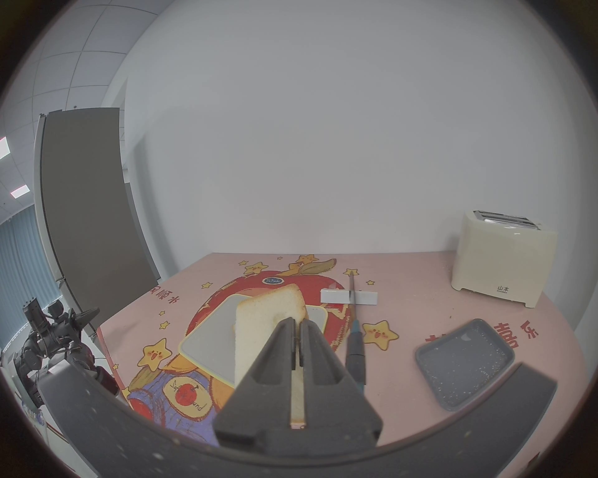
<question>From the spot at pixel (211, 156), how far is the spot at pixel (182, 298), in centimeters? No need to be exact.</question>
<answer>approx 55 centimeters</answer>
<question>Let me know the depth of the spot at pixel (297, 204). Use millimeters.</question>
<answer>The camera is 537 millimeters from the spot at pixel (297, 204).</answer>
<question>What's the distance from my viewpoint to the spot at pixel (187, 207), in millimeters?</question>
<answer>726 millimeters, roughly.</answer>
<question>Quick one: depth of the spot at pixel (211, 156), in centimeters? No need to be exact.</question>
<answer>58 centimeters or so.</answer>
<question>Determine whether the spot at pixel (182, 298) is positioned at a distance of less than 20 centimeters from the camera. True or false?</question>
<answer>false</answer>
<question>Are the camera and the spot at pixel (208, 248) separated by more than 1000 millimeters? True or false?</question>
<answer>false</answer>
